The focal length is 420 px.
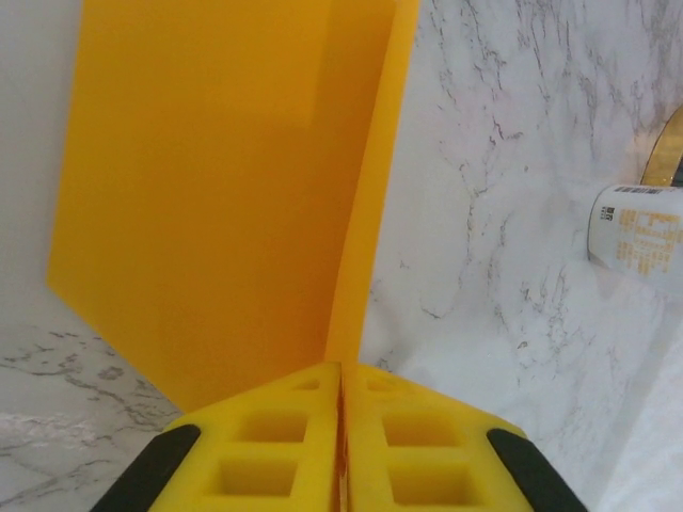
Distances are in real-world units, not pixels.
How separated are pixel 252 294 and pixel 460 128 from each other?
0.375ft

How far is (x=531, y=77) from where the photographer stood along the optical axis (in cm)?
20.2

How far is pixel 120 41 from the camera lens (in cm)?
8.9

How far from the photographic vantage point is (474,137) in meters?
0.185

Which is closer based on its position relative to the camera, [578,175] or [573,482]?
[578,175]

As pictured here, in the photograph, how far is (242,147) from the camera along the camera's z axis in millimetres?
110

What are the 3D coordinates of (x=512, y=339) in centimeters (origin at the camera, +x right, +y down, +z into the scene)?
(11.3, 5.6, 27.2)

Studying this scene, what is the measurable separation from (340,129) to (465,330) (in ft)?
0.470

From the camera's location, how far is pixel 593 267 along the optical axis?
33.5 cm

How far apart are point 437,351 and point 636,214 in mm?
176

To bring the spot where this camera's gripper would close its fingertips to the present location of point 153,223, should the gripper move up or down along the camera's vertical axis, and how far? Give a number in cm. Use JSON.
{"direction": "up", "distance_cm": 3.7}

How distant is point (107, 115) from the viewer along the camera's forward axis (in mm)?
91

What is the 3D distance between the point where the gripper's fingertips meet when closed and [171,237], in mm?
56

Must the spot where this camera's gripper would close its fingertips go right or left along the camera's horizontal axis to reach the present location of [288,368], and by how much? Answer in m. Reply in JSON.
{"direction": "left", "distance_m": 0.018}

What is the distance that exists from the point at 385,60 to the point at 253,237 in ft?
0.236

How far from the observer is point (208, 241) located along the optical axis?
0.362 ft

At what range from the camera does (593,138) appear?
0.268 m

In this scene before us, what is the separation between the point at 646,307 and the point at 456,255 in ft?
1.436

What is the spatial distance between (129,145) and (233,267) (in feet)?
0.133

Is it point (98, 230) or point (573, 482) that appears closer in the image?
point (98, 230)

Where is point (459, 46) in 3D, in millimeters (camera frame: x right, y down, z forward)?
(47, -82, 163)

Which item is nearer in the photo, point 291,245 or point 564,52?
point 291,245

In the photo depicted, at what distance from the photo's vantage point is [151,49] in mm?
92

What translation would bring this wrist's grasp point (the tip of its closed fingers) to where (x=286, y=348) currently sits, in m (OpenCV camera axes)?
(-0.018, 0.001, 0.040)

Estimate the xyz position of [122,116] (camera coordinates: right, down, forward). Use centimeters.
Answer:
(-4.8, -3.1, 9.2)

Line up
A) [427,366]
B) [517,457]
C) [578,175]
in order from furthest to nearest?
1. [578,175]
2. [427,366]
3. [517,457]

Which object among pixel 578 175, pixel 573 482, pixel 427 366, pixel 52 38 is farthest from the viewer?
pixel 573 482
